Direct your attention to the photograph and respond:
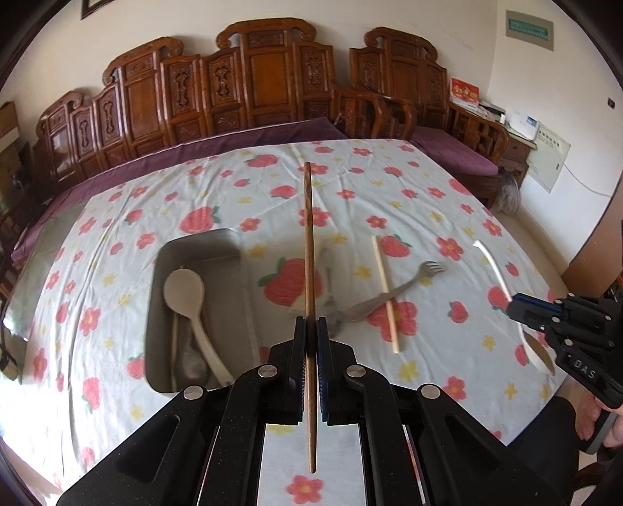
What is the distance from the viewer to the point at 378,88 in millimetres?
1065

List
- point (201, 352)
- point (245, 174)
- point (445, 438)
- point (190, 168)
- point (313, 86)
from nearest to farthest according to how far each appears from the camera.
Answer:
point (445, 438)
point (201, 352)
point (245, 174)
point (190, 168)
point (313, 86)

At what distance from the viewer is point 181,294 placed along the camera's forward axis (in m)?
0.268

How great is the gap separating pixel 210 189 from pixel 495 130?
4.699 feet

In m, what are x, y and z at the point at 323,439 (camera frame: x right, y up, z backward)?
(0.012, -0.173, -0.192)

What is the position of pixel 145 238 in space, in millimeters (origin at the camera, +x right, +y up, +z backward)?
(-317, 51, -376)

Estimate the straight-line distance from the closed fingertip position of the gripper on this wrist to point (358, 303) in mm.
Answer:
177

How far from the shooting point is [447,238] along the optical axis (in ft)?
1.246

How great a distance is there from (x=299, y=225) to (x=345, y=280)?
13.0 centimetres

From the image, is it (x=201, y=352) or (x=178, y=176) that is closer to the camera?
(x=201, y=352)

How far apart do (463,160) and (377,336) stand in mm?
1025

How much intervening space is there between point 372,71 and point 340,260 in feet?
4.309

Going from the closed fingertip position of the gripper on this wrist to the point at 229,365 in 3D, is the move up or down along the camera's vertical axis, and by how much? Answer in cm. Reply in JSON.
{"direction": "down", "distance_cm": 7.8}

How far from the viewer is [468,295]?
11.87 inches

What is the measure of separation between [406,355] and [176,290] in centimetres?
29.2

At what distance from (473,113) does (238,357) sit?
1687 millimetres

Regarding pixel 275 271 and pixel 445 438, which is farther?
pixel 275 271

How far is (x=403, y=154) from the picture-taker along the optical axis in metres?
0.613

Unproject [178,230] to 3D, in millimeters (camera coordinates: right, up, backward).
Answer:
(-243, 64, -388)

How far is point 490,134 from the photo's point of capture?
3.014 feet

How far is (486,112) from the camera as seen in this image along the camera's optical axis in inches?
43.04

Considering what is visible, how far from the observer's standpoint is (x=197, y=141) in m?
0.990

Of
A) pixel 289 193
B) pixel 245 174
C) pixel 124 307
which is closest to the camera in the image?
pixel 124 307

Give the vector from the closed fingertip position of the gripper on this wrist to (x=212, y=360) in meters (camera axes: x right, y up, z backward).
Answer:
(-0.103, -0.065, -0.091)

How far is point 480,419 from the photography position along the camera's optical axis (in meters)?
0.185

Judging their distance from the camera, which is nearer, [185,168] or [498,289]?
[498,289]

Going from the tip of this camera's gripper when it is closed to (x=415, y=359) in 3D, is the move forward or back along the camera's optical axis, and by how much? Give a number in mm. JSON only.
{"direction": "forward", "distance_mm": 115}
